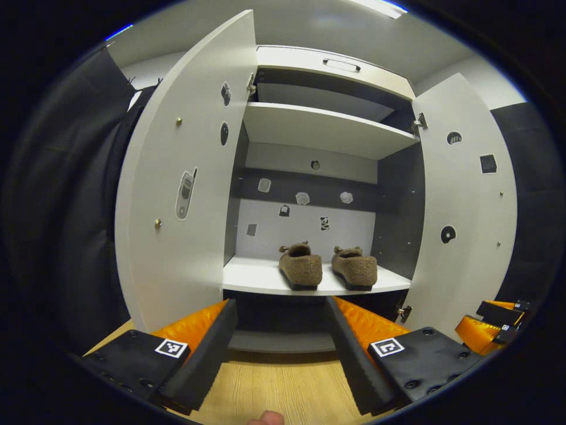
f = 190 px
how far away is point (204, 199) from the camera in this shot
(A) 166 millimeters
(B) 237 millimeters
B
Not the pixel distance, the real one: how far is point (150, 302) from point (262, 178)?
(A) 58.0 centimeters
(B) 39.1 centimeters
A
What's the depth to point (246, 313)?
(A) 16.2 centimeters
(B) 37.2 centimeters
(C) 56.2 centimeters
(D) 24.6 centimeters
C
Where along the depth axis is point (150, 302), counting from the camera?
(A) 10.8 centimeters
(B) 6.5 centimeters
A
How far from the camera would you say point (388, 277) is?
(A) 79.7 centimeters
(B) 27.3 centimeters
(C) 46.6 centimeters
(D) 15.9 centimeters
C
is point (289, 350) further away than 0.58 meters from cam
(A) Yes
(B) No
B
